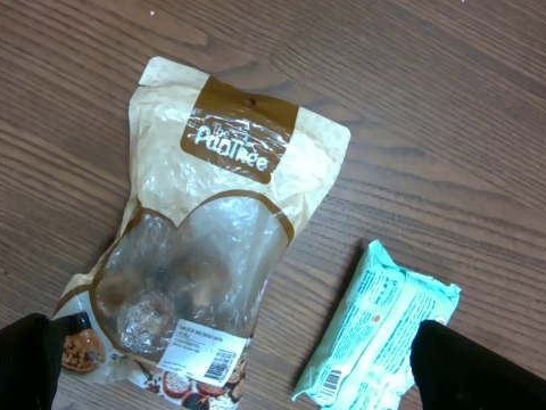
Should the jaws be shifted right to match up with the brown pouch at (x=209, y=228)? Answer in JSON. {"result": false}
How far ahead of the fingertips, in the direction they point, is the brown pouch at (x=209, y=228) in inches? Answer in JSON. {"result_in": 5.6}
